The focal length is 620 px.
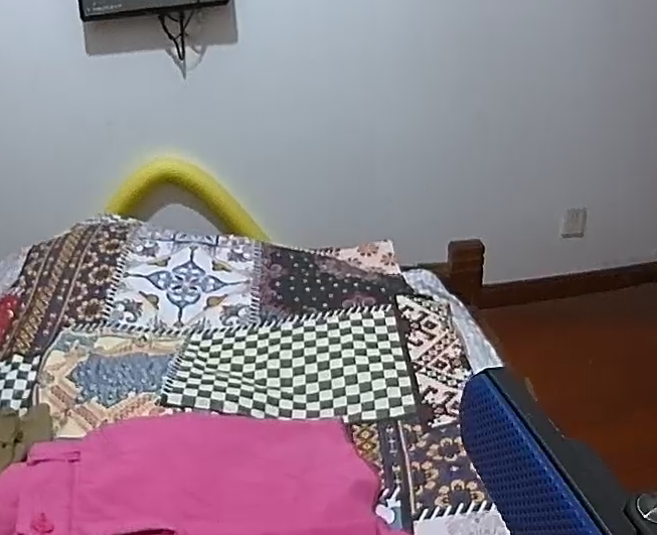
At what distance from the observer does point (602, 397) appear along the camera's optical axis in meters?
1.556

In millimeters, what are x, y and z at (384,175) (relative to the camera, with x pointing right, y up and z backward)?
(164, 257, -1765)

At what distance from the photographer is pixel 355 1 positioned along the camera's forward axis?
5.120 feet

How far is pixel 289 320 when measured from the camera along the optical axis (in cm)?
80.7

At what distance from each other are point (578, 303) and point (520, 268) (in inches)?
10.03

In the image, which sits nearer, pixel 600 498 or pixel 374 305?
pixel 600 498

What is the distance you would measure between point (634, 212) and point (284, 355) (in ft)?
5.426

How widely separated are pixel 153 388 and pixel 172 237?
1.261 feet

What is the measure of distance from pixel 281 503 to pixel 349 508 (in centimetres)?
5.6

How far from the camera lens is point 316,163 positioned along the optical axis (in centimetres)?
172.5

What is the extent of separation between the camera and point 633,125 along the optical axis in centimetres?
181.5

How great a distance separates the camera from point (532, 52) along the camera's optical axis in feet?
5.507

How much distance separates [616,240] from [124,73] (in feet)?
5.446

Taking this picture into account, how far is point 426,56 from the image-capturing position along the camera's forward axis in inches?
64.78

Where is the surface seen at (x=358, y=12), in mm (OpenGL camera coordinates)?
(100, 675, -1574)

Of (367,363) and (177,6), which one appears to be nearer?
(367,363)

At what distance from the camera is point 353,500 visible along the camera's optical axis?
1.616 ft

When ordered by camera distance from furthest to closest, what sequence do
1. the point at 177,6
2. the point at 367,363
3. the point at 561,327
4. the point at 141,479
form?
the point at 561,327, the point at 177,6, the point at 367,363, the point at 141,479

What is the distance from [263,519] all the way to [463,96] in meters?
1.478

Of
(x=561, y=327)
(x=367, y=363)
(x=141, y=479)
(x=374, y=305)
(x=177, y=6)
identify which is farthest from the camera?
(x=561, y=327)

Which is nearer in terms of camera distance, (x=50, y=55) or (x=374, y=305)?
(x=374, y=305)

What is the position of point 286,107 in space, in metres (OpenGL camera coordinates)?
(-0.109, 0.433, -1.650)

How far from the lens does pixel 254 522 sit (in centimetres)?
45.8
